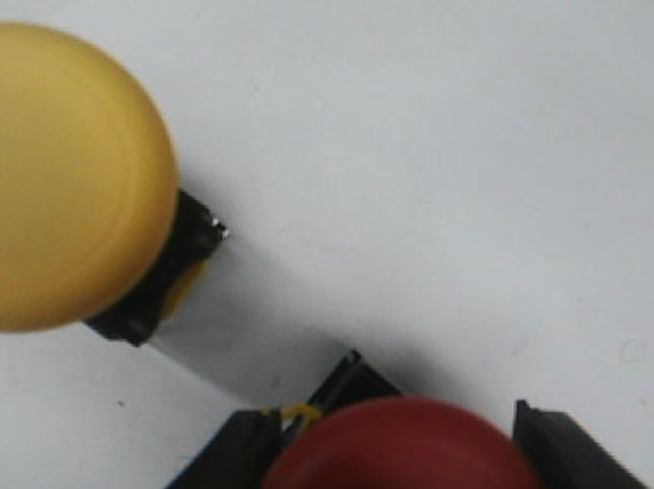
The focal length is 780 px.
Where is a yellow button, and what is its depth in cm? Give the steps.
Position in the image: (31, 179)
Edges: (28, 24), (28, 328)
Size in the image = 328 - 24 = 304 px
Physical size ≈ 3.7 cm
Distance = focal length · physical size / size in the image = 780 · 3.7 / 304 = 9.5 cm
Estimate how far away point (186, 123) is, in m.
0.175
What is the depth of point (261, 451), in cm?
11.1
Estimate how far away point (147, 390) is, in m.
0.170
